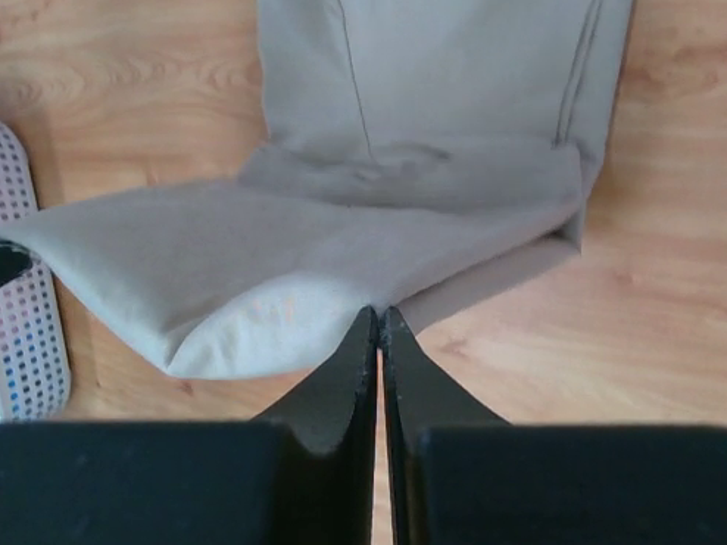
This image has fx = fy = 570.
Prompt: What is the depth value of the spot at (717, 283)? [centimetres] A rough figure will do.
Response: 27 centimetres

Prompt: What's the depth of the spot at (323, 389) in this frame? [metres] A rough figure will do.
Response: 0.09 metres

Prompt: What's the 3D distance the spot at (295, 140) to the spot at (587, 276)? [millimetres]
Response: 205 millimetres

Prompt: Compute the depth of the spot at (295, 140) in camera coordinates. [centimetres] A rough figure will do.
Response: 38 centimetres

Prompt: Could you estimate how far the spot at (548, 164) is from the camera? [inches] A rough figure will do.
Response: 11 inches

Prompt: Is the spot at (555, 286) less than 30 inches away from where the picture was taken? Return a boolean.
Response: true

